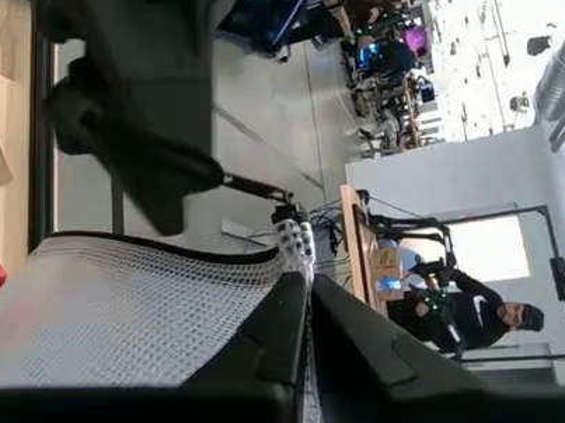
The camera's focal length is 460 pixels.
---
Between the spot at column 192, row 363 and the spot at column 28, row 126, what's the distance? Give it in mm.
525 mm
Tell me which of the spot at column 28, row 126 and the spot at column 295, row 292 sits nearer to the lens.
the spot at column 295, row 292
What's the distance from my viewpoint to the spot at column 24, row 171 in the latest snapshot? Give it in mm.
529 mm
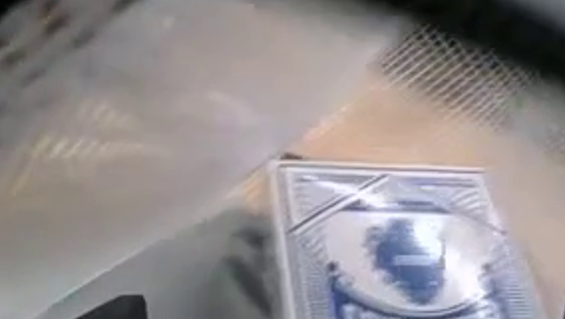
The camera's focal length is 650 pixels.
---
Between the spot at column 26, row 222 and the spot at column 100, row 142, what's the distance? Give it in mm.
53 mm
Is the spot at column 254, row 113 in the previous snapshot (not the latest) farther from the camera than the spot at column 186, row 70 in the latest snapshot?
yes
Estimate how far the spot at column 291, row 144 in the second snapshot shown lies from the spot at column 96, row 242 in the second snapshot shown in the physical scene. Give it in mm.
101 mm
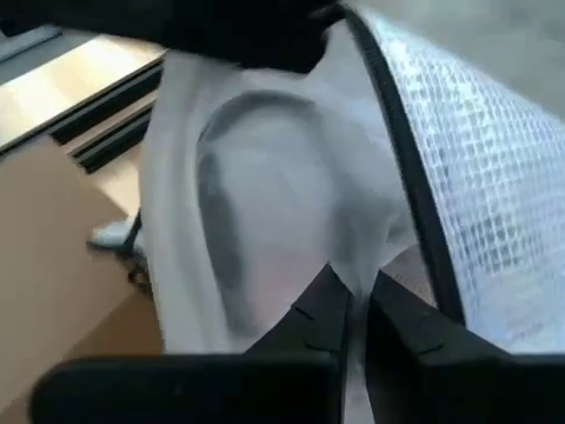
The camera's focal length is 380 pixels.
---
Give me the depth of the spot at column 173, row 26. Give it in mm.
97 mm
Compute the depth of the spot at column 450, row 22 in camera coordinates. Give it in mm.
1704 mm
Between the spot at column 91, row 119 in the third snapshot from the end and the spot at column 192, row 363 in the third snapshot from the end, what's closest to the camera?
the spot at column 192, row 363 in the third snapshot from the end
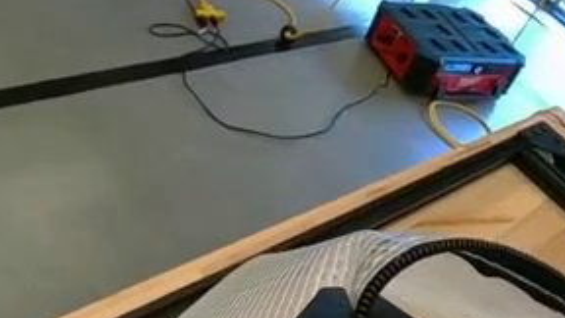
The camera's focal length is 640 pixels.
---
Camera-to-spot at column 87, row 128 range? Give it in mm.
1585 mm
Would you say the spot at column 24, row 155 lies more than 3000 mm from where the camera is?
no
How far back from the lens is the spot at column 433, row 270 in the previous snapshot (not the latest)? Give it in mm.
92 mm
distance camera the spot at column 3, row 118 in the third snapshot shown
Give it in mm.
441 mm
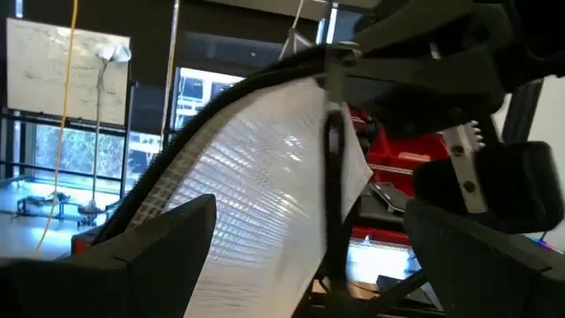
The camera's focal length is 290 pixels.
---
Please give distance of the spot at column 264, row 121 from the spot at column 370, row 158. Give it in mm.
2208 mm
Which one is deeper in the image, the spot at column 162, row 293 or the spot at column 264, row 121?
the spot at column 264, row 121
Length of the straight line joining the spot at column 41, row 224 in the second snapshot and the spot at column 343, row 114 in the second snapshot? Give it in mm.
152 mm
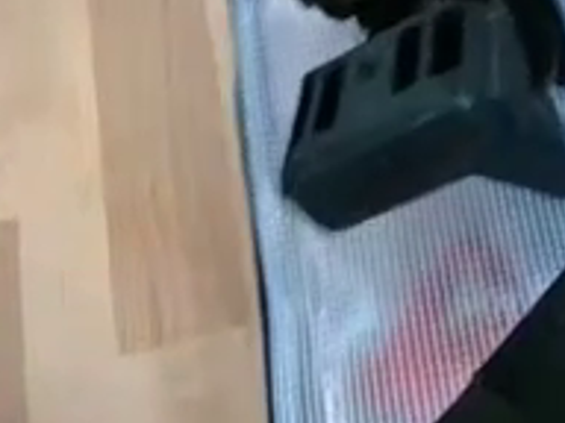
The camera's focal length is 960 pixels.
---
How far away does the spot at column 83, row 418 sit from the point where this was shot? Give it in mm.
334 mm
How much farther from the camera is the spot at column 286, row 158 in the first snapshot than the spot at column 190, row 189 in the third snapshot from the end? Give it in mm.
2360 mm
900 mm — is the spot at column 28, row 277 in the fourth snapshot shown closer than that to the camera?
no
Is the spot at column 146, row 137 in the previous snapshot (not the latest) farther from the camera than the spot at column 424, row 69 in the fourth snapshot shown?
yes
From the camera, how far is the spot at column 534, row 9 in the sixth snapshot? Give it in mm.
299 mm
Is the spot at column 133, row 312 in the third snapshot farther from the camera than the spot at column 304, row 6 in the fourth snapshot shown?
no
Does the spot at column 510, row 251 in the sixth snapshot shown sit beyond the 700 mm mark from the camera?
no
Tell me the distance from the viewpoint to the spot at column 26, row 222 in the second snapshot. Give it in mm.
303 mm
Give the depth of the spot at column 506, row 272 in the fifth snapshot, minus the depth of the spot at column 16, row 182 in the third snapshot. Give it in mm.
-173 mm
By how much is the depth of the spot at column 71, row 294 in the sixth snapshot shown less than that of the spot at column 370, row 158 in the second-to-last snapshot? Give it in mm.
1862 mm
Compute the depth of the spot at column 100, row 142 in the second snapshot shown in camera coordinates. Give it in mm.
327 mm
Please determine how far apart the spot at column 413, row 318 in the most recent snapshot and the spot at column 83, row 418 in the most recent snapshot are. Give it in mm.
109 mm
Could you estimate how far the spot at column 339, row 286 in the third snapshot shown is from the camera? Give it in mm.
83 mm
